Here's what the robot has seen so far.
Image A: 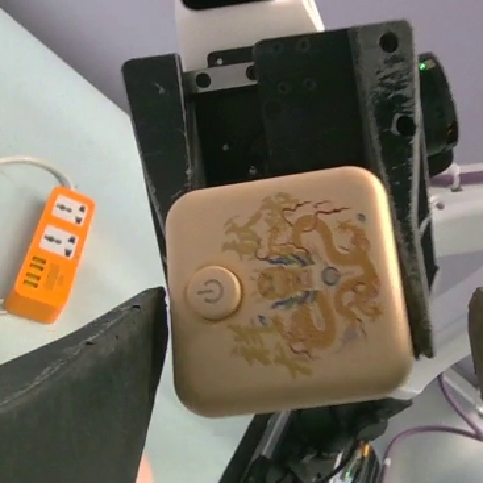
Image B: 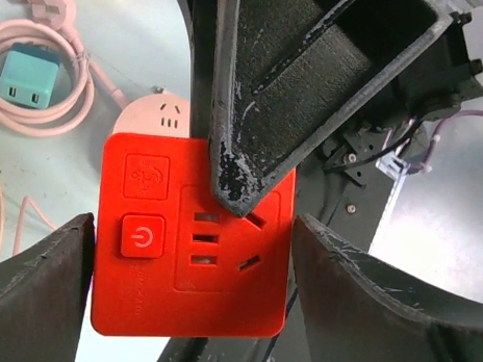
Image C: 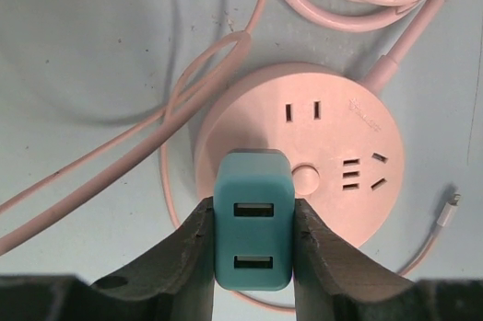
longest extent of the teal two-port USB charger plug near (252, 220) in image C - 0.049 m
